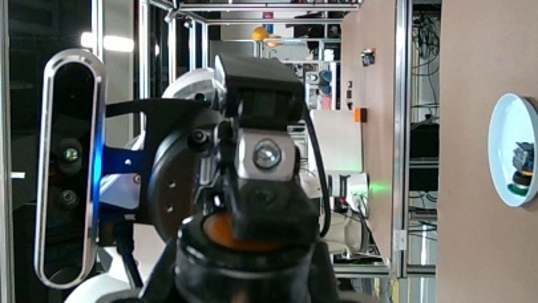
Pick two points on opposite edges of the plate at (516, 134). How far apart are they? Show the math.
True size ~ 18.1 cm
Opposite edges: (516, 95), (516, 206)
Size in pixels = 206 - 95 = 111 px
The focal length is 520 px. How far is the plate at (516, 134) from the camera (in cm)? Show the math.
Depth = focal length * true size / size in pixels = 520 * 18.1 / 111 = 84.8 cm
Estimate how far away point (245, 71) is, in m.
0.16
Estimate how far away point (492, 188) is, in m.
0.98
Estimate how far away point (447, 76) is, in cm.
128.5
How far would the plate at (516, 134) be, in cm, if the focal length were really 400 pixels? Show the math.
Depth = focal length * true size / size in pixels = 400 * 18.1 / 111 = 65.2 cm
